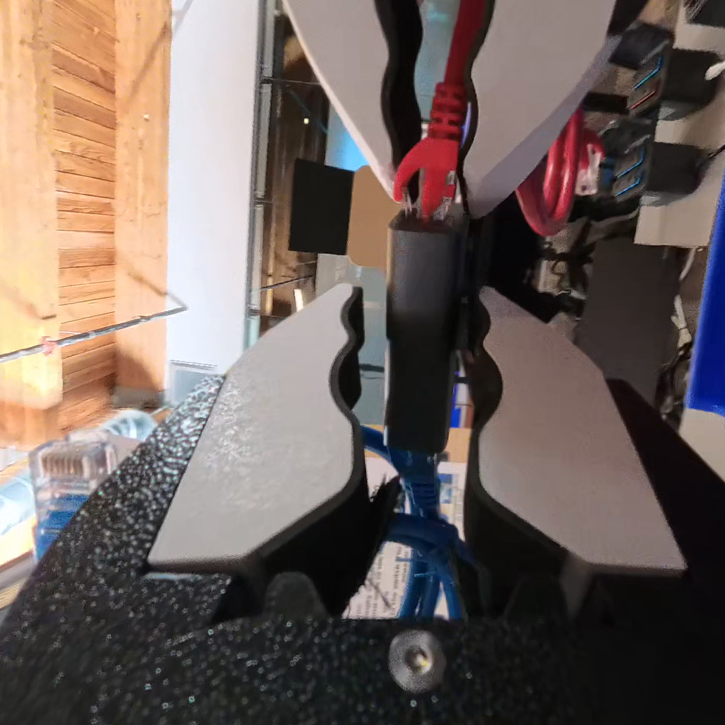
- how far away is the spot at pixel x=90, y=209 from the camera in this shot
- 365.5 cm
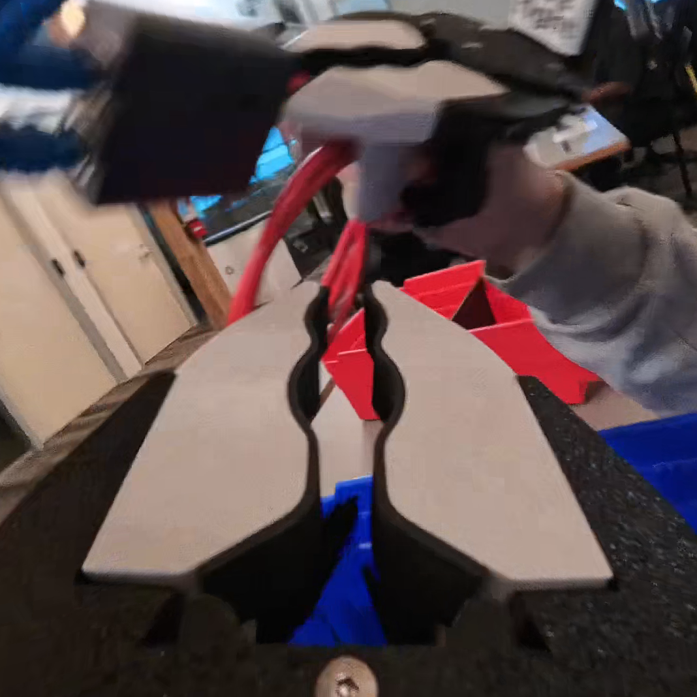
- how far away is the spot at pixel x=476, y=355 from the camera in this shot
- 10.1 cm
